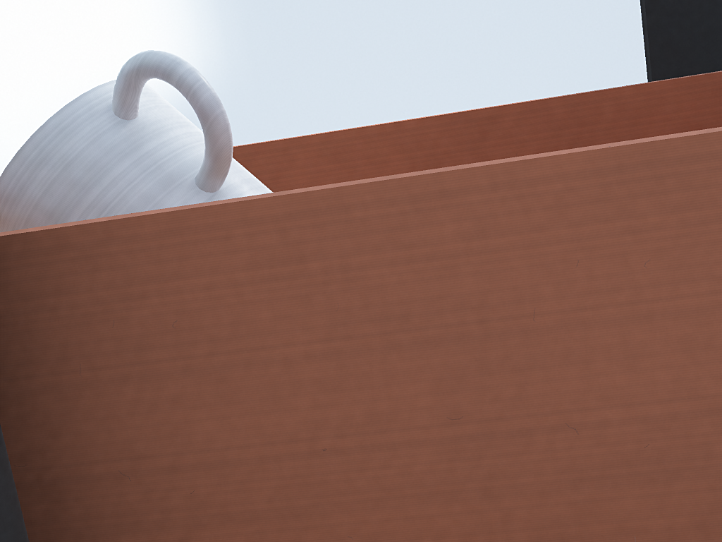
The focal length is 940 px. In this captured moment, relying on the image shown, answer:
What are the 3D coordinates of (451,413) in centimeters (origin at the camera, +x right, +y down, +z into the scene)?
(2.3, 3.6, 24.0)

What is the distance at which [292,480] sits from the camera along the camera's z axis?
0.249 m

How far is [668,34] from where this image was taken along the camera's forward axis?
1.910ft

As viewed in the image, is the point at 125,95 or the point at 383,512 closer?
the point at 383,512

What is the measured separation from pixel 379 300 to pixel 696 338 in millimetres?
78

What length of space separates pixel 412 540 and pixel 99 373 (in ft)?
0.309

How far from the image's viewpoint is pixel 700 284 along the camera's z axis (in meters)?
0.226

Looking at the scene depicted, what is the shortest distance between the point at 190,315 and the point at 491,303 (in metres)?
0.077

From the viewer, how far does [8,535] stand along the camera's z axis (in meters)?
0.214

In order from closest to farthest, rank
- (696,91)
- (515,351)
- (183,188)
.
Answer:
(515,351) → (183,188) → (696,91)

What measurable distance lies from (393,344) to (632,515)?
0.076 m

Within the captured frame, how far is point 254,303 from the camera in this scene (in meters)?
0.240

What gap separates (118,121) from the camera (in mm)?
346

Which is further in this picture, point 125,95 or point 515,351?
point 125,95

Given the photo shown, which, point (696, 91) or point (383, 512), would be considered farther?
point (696, 91)

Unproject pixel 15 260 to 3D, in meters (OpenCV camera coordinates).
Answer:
(-0.090, -0.003, 0.244)

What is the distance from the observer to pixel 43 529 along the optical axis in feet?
0.855

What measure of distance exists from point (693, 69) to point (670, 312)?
406 mm

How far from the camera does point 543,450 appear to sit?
0.240m

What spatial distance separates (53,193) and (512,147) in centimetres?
26.2

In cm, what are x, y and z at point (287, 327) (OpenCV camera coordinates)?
(-1.9, 1.5, 24.0)

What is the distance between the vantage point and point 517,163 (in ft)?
0.738

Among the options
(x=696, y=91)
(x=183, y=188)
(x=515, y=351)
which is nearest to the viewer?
(x=515, y=351)
